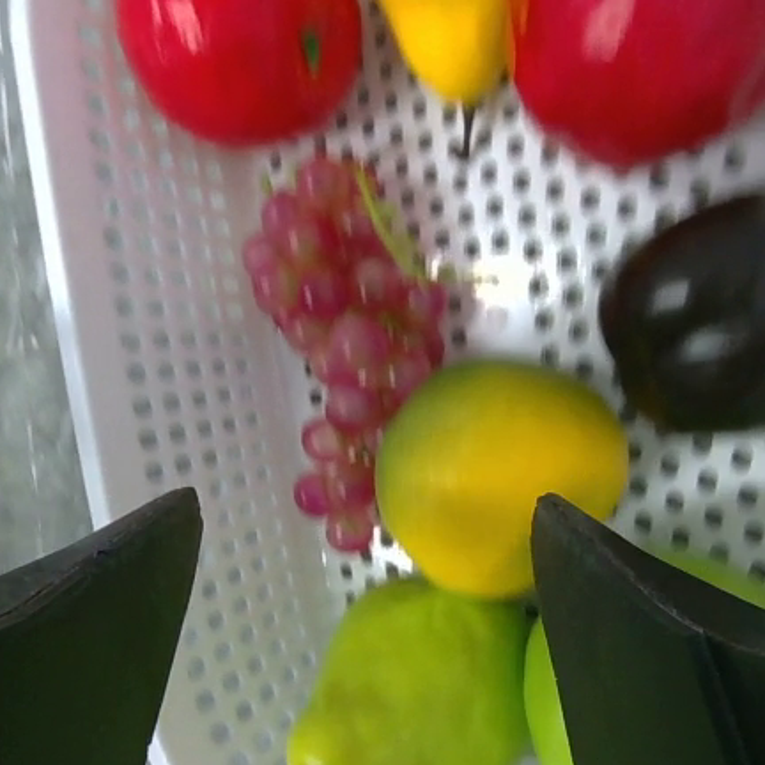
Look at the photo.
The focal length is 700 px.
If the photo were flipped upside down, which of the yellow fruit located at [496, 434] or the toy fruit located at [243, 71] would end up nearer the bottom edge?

the toy fruit

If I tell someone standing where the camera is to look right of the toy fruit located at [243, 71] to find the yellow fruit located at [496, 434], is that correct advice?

yes

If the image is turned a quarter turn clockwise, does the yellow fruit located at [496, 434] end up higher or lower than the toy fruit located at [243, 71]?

lower

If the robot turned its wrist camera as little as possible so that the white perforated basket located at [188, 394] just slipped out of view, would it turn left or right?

right

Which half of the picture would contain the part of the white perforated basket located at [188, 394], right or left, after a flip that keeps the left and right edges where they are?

left

